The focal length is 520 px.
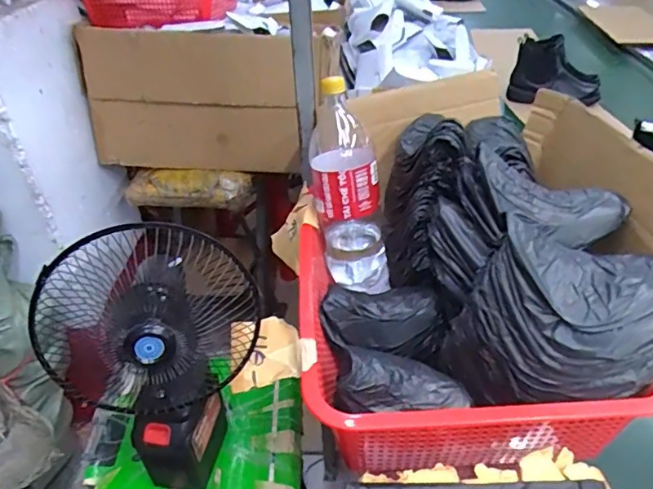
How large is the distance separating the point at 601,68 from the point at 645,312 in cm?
184.3

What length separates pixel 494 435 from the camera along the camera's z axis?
20.58 inches

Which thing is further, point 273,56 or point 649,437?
point 273,56

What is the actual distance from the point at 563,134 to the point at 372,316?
0.384m

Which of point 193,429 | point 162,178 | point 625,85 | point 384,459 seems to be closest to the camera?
point 384,459

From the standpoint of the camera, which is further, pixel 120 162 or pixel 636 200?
pixel 120 162

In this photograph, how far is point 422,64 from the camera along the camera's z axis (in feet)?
4.510

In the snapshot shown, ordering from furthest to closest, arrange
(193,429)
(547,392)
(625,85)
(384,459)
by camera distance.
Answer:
(625,85) → (193,429) → (384,459) → (547,392)

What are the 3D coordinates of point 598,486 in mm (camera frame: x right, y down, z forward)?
(255, 227, 484)

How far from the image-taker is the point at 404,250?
708 mm

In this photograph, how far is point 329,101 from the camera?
708mm

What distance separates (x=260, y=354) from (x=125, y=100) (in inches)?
35.42

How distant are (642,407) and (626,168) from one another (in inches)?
11.03

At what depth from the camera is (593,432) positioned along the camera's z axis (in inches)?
20.98

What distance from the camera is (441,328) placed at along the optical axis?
2.053 ft

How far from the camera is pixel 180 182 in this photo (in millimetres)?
1314

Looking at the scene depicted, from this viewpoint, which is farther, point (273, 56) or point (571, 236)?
point (273, 56)

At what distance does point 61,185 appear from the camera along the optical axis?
49.37 inches

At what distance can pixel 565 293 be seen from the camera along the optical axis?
1.553 ft

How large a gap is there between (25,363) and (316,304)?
2.668 feet

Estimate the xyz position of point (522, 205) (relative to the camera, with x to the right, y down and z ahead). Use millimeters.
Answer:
(212, -42, 557)

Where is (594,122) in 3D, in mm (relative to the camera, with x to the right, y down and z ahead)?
(342, -155, 657)

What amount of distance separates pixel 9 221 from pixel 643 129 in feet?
4.401
